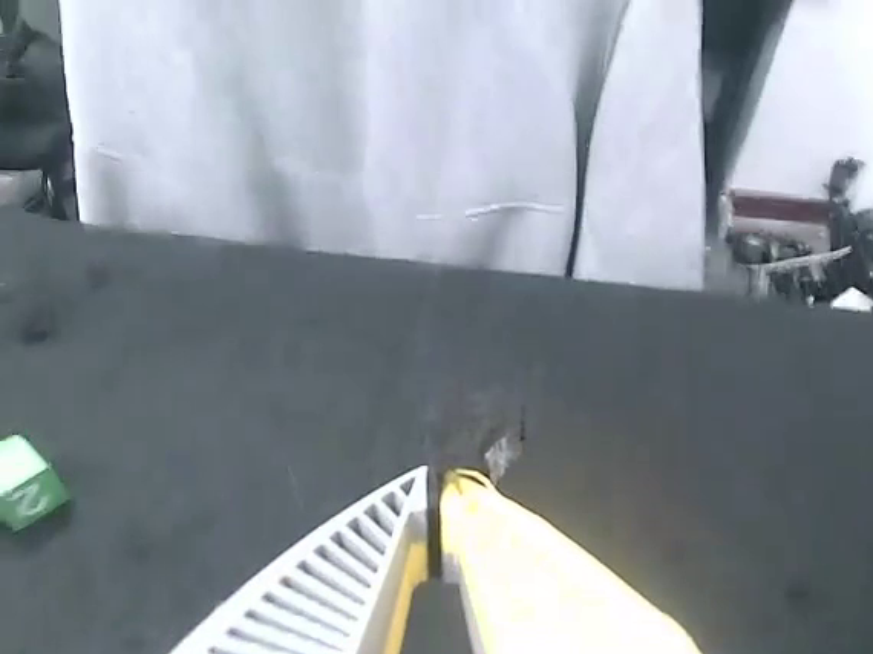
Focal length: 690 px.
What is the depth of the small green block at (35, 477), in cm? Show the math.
Physical span ≈ 4.1 cm
Edge pixels: (35, 446), (35, 521)
Apparent span = 521 - 446 = 75 px
Distance from the camera = focal length × physical span / apparent span = 690 × 4.1 / 75 = 37.7 cm
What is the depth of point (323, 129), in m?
0.67
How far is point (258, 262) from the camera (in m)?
0.54
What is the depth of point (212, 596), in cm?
34.2
